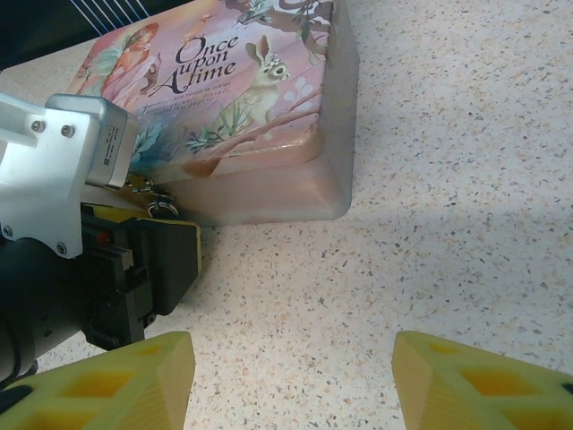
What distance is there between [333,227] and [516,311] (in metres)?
0.12

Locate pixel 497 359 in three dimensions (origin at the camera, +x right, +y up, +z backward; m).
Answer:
(0.044, -0.029, -0.072)

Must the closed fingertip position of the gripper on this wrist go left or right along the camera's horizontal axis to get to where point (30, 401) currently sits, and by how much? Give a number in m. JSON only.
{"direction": "left", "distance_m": 0.046}

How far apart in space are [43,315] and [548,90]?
319 millimetres

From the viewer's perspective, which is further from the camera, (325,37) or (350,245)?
(350,245)

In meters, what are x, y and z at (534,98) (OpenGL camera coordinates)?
(0.164, 0.080, -0.231)

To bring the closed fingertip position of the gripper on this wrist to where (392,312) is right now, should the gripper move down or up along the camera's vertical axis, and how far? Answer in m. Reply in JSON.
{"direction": "down", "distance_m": 0.020}

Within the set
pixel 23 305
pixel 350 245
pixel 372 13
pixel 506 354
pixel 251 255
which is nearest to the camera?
pixel 23 305

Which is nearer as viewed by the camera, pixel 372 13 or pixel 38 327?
pixel 38 327

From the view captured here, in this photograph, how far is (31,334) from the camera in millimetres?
149

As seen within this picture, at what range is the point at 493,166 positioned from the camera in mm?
220

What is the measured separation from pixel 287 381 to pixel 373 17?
32.5 cm

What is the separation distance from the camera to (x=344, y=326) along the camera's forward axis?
0.21 m

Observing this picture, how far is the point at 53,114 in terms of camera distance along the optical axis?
0.16m

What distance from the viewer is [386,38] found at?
0.31 metres

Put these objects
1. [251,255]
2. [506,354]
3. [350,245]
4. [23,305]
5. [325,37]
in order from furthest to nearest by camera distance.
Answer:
[251,255] → [350,245] → [325,37] → [506,354] → [23,305]

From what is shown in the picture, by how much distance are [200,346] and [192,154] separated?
129mm

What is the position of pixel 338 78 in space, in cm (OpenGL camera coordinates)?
(3.3, 9.1, -22.6)

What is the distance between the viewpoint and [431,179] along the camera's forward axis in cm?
23.2

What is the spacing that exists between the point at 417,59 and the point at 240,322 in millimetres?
249

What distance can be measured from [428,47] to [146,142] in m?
0.24

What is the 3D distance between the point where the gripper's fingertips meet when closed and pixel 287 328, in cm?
13.3

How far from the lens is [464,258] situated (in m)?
0.20

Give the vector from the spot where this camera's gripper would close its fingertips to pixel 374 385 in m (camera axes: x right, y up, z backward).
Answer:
(0.046, -0.056, -0.095)

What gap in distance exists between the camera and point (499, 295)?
0.609 feet

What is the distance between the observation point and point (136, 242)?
18.8 centimetres

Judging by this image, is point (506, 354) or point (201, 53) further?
point (201, 53)
